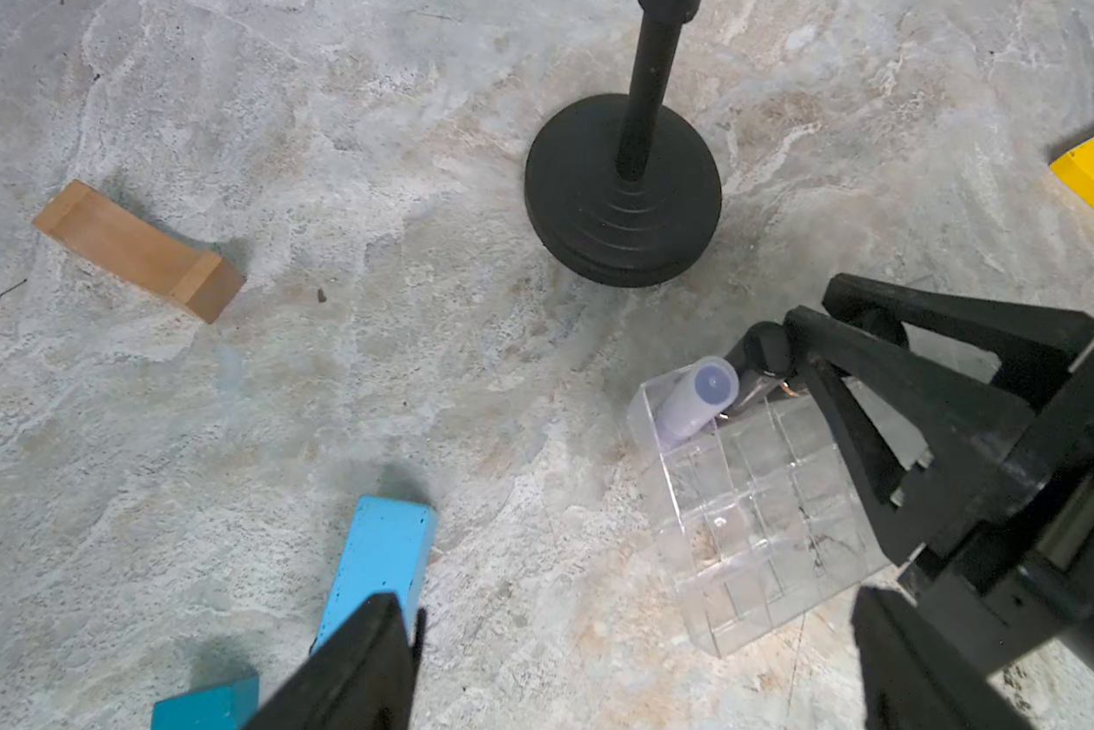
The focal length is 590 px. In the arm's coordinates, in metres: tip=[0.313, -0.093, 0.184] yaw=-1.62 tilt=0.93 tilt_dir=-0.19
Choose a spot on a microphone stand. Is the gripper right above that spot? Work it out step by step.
Microphone stand: at (618, 171)
Going straight down, the gripper lands at: (562, 601)
Offset right in the image ~ 0.020 m
Offset up in the image ~ 0.193 m
Image right, in the arm's axes = (cos(yaw), sin(yaw)) = (cos(-1.62), sin(-1.62)) = (-0.049, -0.999)
Image up, in the arm's axes = (-sin(yaw), cos(yaw)) = (0.999, -0.049)
Move = offset right * image right + offset up * image up = 0.020 * (-0.049, -0.999) + 0.193 * (0.999, -0.049) = (0.192, -0.029) m
Target = tip + move = (0.313, -0.093) + (0.192, -0.029) = (0.505, -0.122) m
Distance to move = sqrt(0.192**2 + (-0.029)**2) = 0.194 m
Lined up (within 0.02 m)? 0.194 >= 0.02, so no
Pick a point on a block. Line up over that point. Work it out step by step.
Block: at (84, 222)
Going straight down, the gripper lands at: (562, 601)
Offset right in the image ~ -0.217 m
Offset up in the image ~ 0.142 m
Image right, in the arm's axes = (cos(yaw), sin(yaw)) = (cos(-1.62), sin(-1.62)) = (-0.049, -0.999)
Image up, in the arm's axes = (-sin(yaw), cos(yaw)) = (0.999, -0.049)
Move = offset right * image right + offset up * image up = -0.217 * (-0.049, -0.999) + 0.142 * (0.999, -0.049) = (0.152, 0.210) m
Target = tip + move = (0.313, -0.093) + (0.152, 0.210) = (0.465, 0.117) m
Distance to move = sqrt(0.152**2 + 0.210**2) = 0.259 m
Lined up already (within 0.02 m)? 0.259 >= 0.02, so no
